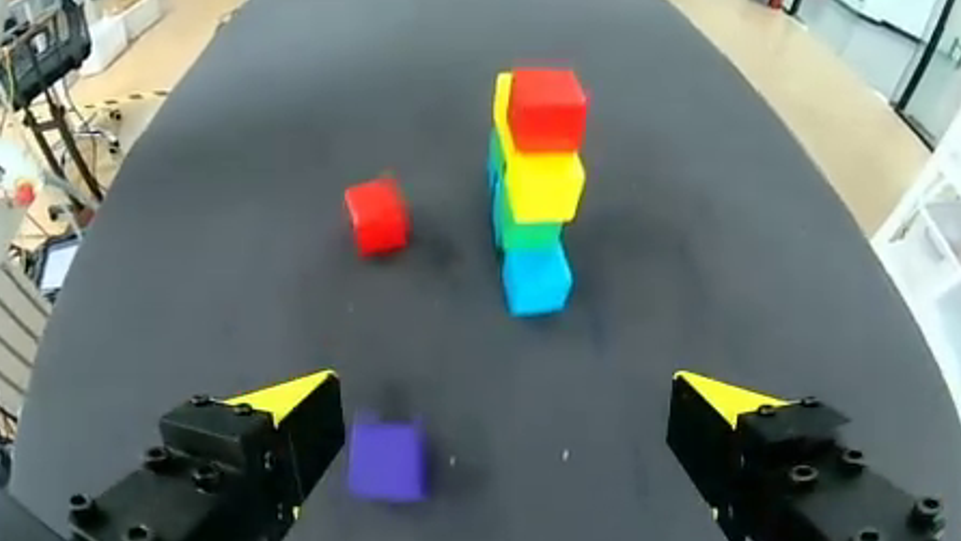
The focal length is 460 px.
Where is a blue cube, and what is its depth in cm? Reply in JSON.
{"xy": [535, 272], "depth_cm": 24.0}
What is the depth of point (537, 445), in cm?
20.5
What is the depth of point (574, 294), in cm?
27.0
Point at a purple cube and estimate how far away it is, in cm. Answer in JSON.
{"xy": [386, 449], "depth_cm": 16.6}
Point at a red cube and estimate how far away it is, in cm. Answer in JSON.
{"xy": [548, 104], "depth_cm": 19.4}
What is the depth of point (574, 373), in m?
0.23
